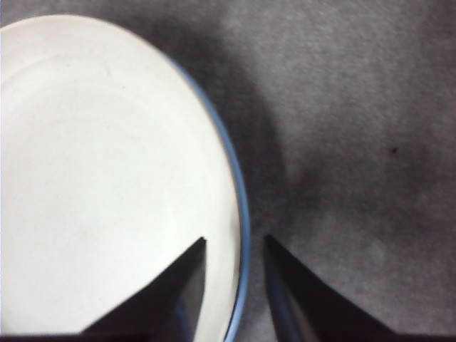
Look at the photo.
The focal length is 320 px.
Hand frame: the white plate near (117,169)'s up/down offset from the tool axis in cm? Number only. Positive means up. +1.3
